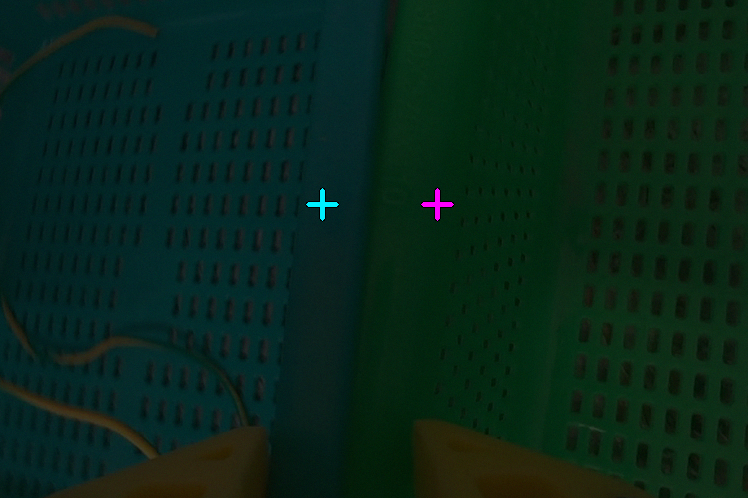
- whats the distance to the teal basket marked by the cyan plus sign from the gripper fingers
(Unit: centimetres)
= 4.5
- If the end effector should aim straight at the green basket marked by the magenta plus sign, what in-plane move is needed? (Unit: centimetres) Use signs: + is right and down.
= (1.8, -4.0)
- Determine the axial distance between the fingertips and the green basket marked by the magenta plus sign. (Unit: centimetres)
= 2.0
